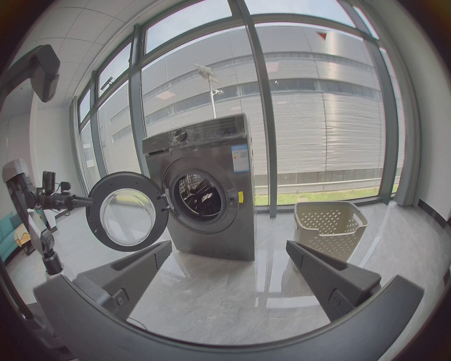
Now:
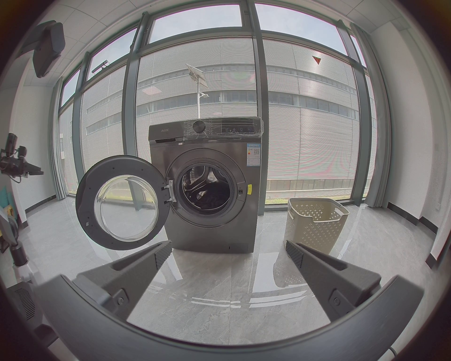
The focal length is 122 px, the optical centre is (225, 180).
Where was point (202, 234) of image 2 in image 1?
[201, 239]
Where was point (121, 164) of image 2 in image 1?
[117, 180]
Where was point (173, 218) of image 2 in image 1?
[174, 223]
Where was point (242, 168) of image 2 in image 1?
[229, 175]
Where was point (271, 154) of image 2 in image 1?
[281, 150]
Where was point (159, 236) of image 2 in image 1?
[170, 238]
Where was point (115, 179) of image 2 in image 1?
[115, 193]
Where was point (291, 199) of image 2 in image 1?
[299, 203]
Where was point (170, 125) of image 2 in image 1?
[158, 137]
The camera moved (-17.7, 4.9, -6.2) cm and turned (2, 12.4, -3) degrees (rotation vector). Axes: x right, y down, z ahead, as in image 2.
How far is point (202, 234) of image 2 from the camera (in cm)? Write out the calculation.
Match in image 1: (201, 239)
Lens distortion: too large to triangulate
Estimated depth ~ 71.3 cm
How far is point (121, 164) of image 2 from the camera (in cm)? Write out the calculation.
Match in image 1: (117, 180)
Lens distortion: too large to triangulate
Estimated depth ~ 41.0 cm
